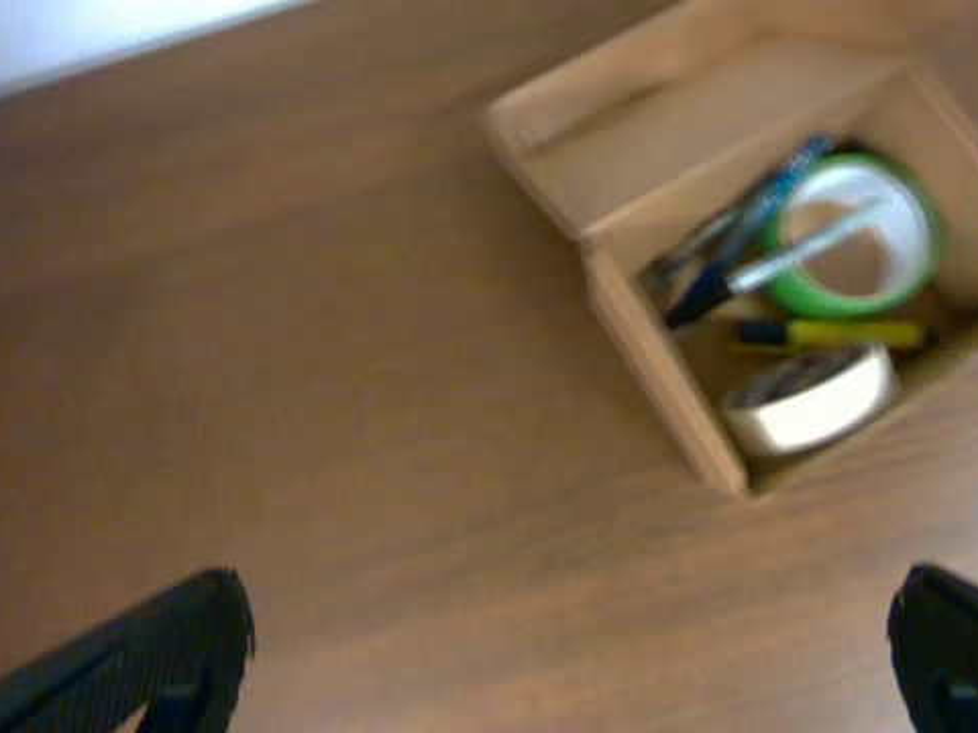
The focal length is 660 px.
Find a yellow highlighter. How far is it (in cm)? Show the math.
Location: (791, 336)
Opposite edges: (736, 336), (936, 336)
Apparent size = 936 - 736 = 200 px
True size ≈ 12.3 cm
Distance from the camera = focal length * true size / apparent size = 660 * 12.3 / 200 = 40.6 cm
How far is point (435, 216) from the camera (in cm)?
43.3
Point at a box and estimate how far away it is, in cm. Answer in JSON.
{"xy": [636, 125], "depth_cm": 39.9}
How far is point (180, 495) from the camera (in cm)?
41.2
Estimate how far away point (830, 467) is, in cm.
39.9
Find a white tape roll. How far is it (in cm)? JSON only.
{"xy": [818, 396], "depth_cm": 31.8}
